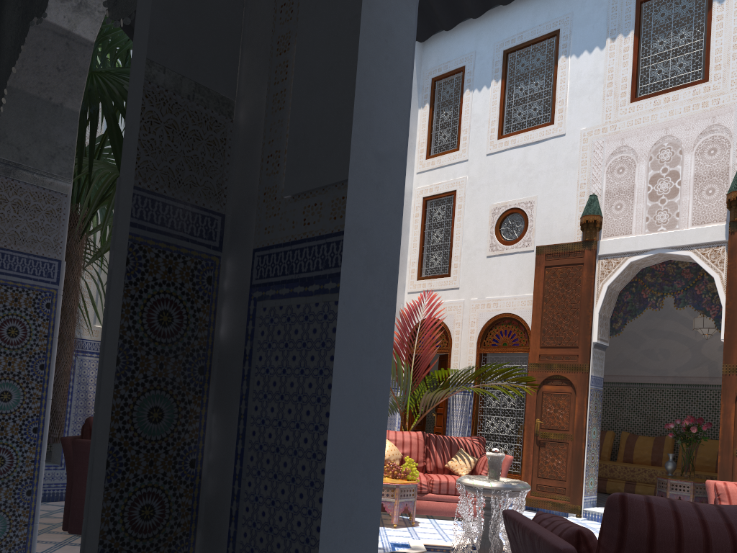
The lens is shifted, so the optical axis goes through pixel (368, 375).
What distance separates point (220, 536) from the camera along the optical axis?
1.52m

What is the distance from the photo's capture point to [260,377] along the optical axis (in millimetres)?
1451

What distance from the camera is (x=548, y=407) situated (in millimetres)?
5876

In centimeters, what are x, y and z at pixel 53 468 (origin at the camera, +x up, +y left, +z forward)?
(-66, 227, 454)

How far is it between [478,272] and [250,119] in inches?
208

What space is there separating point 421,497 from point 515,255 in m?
2.75

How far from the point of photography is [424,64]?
746 cm

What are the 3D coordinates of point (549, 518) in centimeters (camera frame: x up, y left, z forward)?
(-45, -57, 198)

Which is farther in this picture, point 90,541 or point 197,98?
point 197,98

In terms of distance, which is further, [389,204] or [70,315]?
[70,315]

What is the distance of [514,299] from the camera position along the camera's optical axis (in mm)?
6313

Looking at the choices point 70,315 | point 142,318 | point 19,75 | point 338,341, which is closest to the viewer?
point 338,341

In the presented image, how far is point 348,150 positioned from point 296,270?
10.9 inches

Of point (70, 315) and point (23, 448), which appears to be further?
point (70, 315)

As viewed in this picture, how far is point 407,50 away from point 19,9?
1.58 metres

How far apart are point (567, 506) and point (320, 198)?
4.95m

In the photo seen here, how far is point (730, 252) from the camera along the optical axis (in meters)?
4.95

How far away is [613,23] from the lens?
5.86 m

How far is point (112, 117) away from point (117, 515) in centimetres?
188

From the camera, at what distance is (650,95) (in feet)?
18.3

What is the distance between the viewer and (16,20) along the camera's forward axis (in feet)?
6.71

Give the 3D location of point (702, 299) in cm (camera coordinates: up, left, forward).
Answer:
(65, -285, 538)

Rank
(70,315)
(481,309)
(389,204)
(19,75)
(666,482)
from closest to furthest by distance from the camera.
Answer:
(389,204) → (19,75) → (70,315) → (666,482) → (481,309)
